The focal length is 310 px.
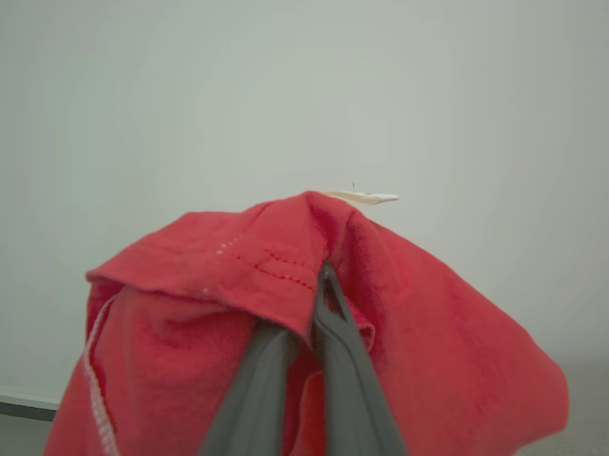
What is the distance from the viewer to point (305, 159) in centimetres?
54.5

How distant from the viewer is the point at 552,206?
520mm

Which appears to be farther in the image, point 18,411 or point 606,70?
point 18,411

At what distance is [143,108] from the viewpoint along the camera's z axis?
55.1 cm

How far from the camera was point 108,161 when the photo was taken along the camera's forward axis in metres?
0.575

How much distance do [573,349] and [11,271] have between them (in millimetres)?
1163

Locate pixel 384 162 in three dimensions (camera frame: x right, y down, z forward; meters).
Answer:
(0.134, -0.112, 0.534)

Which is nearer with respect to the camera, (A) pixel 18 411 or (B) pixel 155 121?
(B) pixel 155 121

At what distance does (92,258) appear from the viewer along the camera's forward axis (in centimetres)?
61.5

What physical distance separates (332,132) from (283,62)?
0.133 meters

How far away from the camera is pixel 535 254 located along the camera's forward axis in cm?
53.8

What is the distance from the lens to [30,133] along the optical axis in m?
0.576

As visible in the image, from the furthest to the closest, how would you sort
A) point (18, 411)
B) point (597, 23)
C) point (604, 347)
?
point (18, 411), point (604, 347), point (597, 23)

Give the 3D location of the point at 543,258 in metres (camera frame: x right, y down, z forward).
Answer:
(0.430, 0.053, 0.538)

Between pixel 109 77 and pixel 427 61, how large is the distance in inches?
20.84

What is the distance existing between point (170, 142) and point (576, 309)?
0.809m

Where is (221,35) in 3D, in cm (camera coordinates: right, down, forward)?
(-13.4, -30.9, 51.6)

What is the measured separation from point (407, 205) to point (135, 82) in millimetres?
512

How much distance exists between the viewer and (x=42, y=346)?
670 mm

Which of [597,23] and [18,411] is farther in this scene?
[18,411]

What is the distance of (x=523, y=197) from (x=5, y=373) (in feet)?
3.867

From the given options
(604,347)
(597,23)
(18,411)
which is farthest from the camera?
(18,411)

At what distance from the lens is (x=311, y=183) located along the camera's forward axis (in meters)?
0.551
